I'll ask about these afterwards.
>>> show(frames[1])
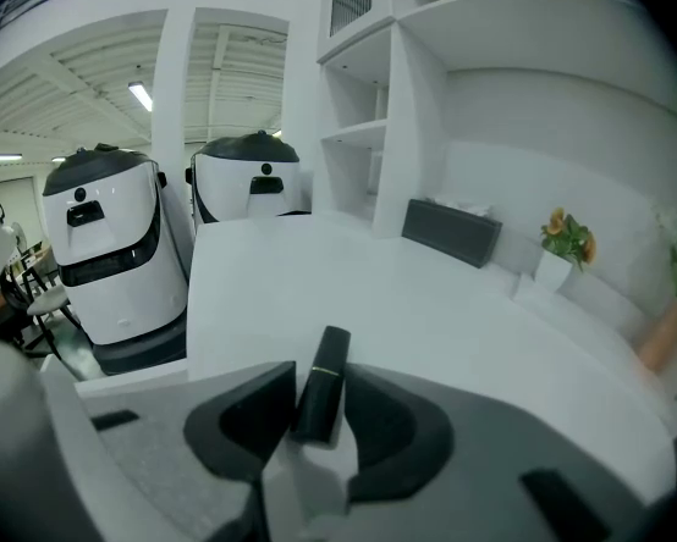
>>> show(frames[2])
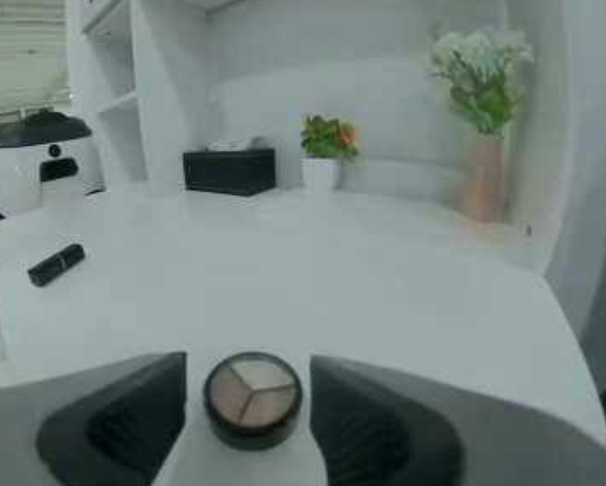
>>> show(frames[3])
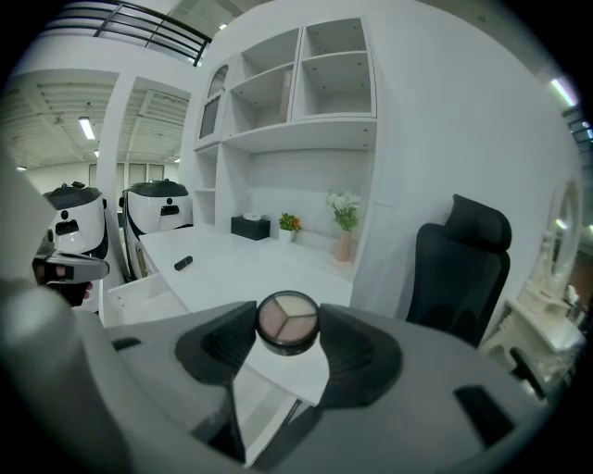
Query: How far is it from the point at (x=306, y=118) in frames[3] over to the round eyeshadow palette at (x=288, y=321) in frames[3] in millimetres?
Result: About 550 mm
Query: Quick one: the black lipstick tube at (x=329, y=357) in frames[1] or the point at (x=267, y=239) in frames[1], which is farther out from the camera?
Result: The point at (x=267, y=239) in frames[1]
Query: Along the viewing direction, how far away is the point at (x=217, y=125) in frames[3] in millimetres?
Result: About 572 mm
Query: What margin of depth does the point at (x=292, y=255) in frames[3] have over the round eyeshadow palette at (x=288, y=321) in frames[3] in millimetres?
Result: About 497 mm
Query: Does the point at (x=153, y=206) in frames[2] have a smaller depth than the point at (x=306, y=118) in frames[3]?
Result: No
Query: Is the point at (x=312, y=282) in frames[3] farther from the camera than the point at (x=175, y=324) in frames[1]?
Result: No
